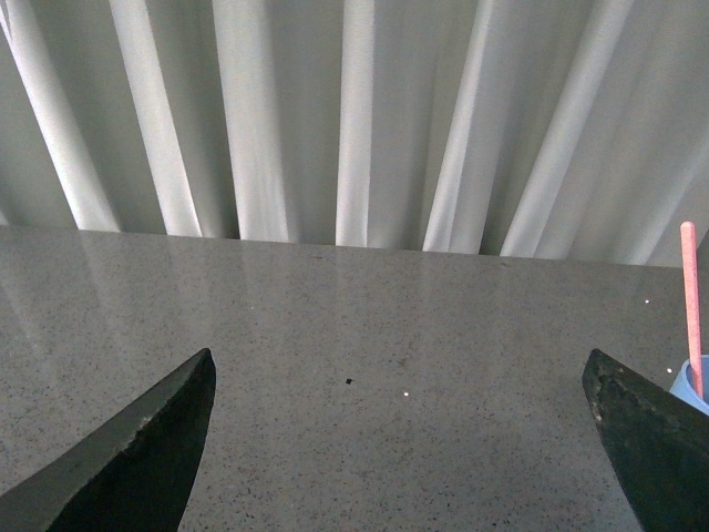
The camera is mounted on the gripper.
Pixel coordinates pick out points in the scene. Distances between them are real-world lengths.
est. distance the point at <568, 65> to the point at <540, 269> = 27.2cm.
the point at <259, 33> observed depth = 51.8cm.
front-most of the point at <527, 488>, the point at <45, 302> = The point at <527, 488>.
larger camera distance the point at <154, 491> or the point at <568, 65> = The point at <568, 65>.
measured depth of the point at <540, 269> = 64.6cm.
